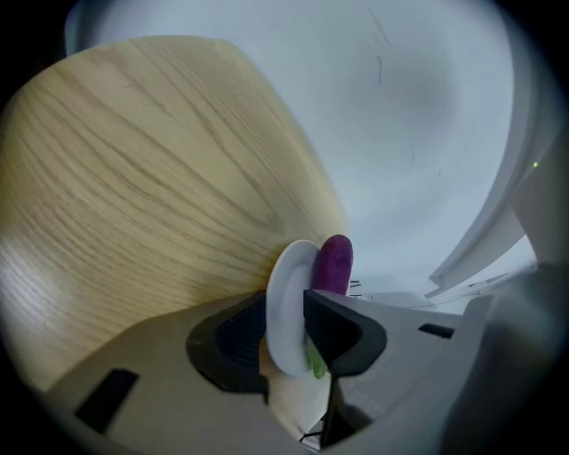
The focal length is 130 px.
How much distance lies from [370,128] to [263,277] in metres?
0.353

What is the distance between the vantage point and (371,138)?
0.799 feet

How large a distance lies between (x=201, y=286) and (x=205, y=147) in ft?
0.292

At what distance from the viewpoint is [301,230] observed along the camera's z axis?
0.171 m

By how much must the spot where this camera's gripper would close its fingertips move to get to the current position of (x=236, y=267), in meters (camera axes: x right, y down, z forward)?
(-0.041, -0.025, -0.022)

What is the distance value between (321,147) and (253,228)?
297 mm

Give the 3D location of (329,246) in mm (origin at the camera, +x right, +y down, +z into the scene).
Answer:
(51, 23, 150)

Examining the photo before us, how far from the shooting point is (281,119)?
0.172m

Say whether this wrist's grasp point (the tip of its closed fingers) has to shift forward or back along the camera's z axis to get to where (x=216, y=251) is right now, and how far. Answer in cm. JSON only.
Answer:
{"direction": "back", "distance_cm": 3.5}

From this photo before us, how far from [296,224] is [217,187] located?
10.2 centimetres

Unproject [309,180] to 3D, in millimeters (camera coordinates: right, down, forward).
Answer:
(41, -77, 215)

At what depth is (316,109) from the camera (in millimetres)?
225

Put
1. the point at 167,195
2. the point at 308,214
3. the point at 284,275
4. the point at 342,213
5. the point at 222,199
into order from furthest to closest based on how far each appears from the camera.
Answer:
the point at 342,213
the point at 308,214
the point at 284,275
the point at 222,199
the point at 167,195

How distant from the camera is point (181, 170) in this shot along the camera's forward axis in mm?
62

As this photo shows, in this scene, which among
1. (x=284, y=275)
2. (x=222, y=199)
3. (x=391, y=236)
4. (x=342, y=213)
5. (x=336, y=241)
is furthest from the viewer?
(x=391, y=236)

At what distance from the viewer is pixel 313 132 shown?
26.9 cm

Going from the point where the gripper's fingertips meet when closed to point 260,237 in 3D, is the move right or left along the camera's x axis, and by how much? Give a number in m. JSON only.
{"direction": "left", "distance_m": 0.028}

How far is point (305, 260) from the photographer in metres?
0.143

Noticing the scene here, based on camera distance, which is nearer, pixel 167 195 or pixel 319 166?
pixel 167 195

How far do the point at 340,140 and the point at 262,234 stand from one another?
0.988 feet

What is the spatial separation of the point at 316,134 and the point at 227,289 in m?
0.338

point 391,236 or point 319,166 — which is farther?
point 391,236

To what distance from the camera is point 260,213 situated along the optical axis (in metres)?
0.111

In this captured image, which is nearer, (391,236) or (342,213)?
(342,213)

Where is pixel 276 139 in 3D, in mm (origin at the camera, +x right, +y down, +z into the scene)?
(-11, -109, 150)

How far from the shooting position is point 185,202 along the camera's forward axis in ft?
0.206

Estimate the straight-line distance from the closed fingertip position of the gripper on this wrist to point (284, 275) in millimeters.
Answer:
16
